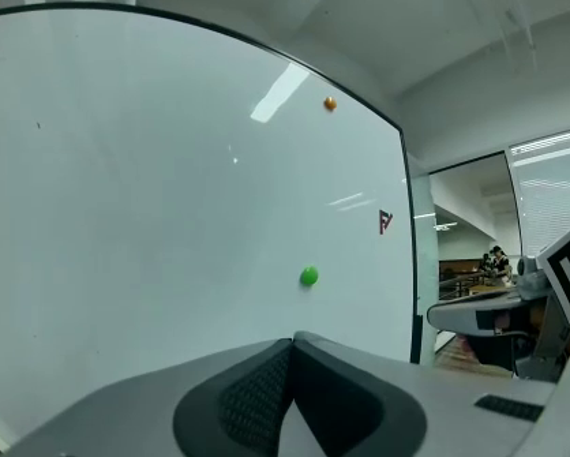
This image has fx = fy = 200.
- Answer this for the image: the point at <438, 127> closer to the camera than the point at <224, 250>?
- no
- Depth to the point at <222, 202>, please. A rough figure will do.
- 27cm
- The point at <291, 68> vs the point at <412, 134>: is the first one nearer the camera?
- yes
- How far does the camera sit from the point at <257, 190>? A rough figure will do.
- 30cm
